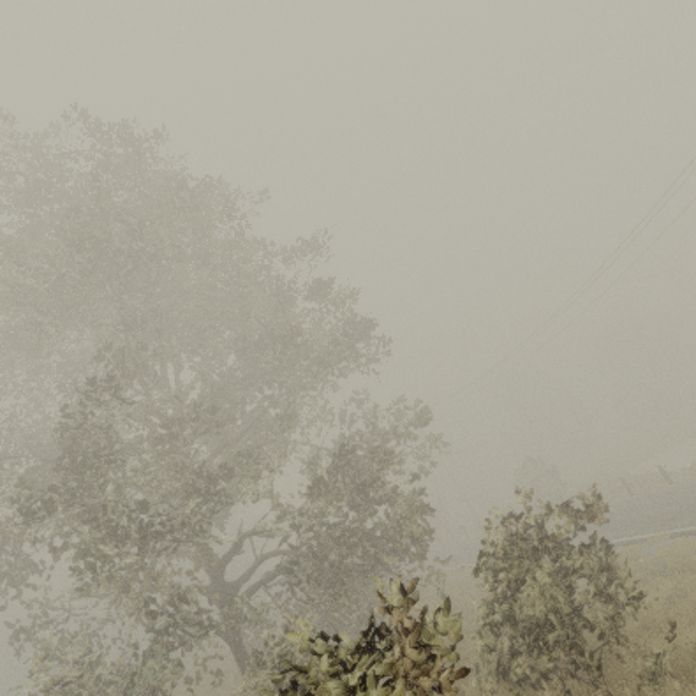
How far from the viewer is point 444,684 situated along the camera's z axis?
4.10 meters

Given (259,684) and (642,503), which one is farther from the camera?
(642,503)

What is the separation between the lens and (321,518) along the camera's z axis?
1470 centimetres

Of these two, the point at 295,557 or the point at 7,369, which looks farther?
the point at 7,369

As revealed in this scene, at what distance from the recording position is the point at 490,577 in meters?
10.0

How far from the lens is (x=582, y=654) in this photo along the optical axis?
8.69m

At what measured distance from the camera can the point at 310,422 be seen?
19974mm

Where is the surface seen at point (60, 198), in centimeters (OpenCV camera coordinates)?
(-921, -480, 1679)

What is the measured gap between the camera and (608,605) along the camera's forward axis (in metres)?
9.61

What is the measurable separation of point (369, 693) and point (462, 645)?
11.9 metres

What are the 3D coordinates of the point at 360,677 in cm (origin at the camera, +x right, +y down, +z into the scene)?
(5, 247, 447)

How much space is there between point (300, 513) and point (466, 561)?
19.7 meters

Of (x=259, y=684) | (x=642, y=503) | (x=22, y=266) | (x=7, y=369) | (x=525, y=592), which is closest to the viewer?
(x=525, y=592)

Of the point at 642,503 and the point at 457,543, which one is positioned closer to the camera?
the point at 642,503

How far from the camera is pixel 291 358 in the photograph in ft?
64.1

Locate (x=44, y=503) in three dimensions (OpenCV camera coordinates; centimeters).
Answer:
(-647, 325, 1154)

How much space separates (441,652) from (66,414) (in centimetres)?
1015

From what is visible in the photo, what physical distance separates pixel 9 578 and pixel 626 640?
1561 centimetres

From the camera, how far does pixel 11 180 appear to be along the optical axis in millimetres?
16869

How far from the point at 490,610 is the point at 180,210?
42.8ft

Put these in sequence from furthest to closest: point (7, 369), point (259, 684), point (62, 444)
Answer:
point (7, 369), point (62, 444), point (259, 684)
